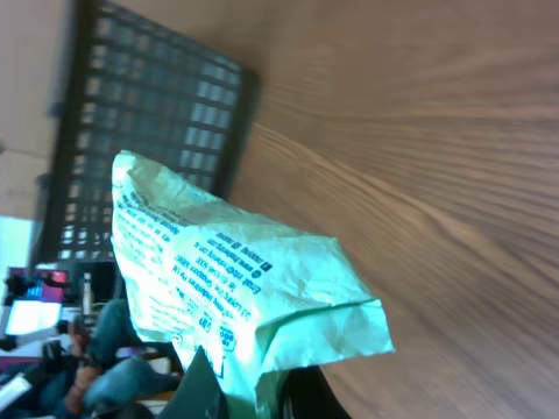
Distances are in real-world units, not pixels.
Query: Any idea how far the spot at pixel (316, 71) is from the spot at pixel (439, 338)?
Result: 33.7 cm
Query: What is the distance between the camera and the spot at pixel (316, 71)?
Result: 47.0 cm
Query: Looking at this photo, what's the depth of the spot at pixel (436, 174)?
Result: 29.5 cm
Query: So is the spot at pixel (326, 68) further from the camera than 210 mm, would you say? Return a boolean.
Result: True
